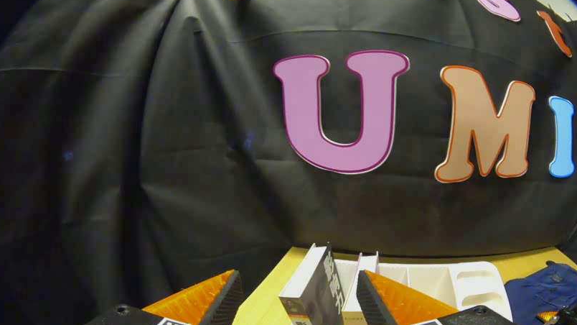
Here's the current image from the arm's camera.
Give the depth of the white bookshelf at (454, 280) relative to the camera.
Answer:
About 0.249 m
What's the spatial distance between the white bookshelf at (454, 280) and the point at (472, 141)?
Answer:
About 0.342 m
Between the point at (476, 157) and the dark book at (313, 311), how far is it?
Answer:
About 0.488 m
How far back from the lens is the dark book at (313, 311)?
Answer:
About 0.247 m
